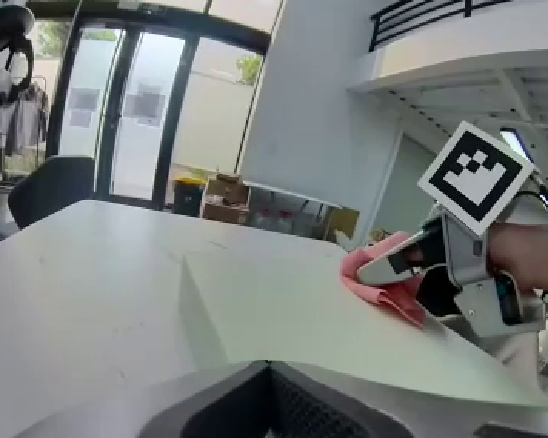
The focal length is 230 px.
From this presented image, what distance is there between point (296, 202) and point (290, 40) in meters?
2.164

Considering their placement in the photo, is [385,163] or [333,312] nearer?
[333,312]

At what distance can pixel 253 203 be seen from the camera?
2.714 meters

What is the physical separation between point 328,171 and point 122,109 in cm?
291.0

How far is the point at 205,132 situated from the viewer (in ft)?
9.879

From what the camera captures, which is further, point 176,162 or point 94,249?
point 176,162

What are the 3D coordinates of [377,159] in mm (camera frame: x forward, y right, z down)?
(3564, 1652, -984)

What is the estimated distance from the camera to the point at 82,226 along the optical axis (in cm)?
33.8

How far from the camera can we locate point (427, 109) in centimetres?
325.7

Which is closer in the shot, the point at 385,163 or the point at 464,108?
the point at 464,108

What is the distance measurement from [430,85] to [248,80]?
2370 mm

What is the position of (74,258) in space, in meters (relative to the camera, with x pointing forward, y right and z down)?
(0.241, -0.258, 0.045)

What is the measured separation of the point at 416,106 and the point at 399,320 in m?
4.283

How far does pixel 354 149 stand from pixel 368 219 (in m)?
1.188

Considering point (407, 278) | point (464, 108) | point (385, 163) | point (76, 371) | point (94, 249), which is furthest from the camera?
point (385, 163)

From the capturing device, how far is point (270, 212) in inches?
107.25

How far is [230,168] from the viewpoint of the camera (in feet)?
10.614

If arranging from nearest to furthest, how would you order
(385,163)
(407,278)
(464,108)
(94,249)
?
(407,278)
(94,249)
(464,108)
(385,163)

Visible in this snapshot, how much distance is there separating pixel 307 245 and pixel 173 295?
0.411m

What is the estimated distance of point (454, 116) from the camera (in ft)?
9.774

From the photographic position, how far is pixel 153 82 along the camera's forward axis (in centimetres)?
261.2

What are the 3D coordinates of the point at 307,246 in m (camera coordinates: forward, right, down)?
(0.588, 0.085, 0.070)

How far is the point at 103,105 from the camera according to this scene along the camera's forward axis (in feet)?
8.036
